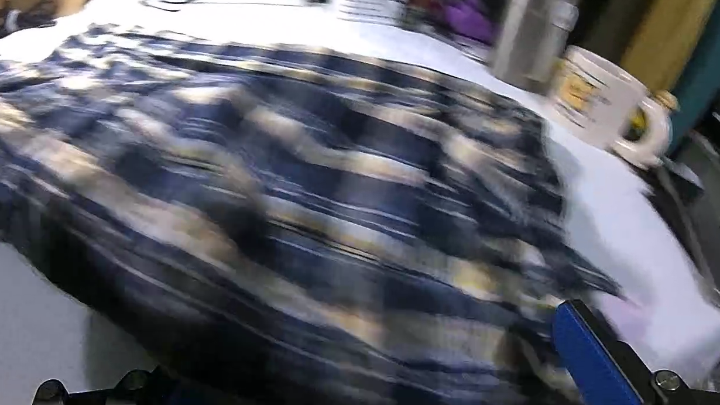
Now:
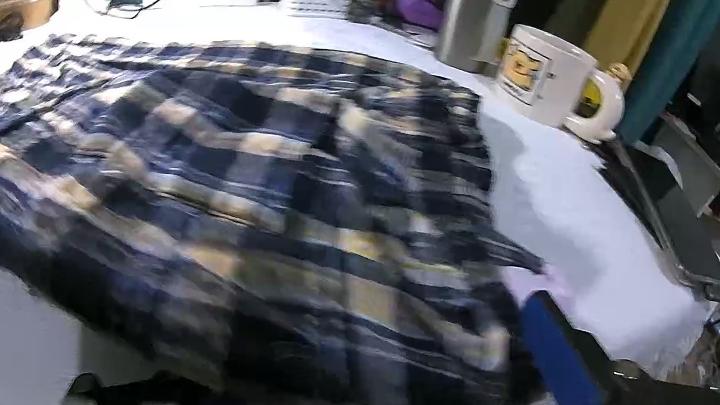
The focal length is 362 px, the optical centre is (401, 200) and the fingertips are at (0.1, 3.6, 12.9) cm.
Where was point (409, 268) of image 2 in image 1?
[523, 304]
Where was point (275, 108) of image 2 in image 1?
[372, 126]
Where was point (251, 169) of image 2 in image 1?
[363, 192]
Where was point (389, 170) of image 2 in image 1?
[507, 205]
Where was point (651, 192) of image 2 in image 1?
[691, 217]
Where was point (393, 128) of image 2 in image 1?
[499, 161]
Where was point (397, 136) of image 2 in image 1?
[508, 171]
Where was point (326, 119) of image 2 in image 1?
[430, 144]
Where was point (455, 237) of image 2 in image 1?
[557, 268]
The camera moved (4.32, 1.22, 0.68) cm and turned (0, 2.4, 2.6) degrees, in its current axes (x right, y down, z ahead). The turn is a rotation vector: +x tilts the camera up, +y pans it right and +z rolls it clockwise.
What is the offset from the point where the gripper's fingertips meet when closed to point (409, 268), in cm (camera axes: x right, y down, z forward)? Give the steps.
In image 1: (523, 304)
Lens distortion: too large to triangulate
Estimated depth ≈ 12.0 cm
Right of the camera = (x - centre x) * depth / focal length = (409 - 401) * 12.0 / 362 = 0.3 cm
Down from the camera = (y - centre y) * depth / focal length = (268 - 200) * 12.0 / 362 = 2.3 cm
Offset = (right, down, depth) - fingertips = (0.3, 2.3, 12.0) - (0.1, 3.6, 12.9) = (0.2, -1.3, -0.9) cm
Between the fingers? maybe
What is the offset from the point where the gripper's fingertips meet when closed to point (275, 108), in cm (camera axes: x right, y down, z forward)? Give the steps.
In image 1: (372, 126)
Lens distortion: too large to triangulate
Estimated depth ≈ 17.2 cm
Right of the camera ≈ -6.4 cm
Down from the camera ≈ -4.7 cm
Offset = (right, down, depth) - fingertips = (-6.4, -4.7, 17.2) - (0.1, 3.6, 12.9) = (-6.5, -8.3, 4.3) cm
Between the fingers? no
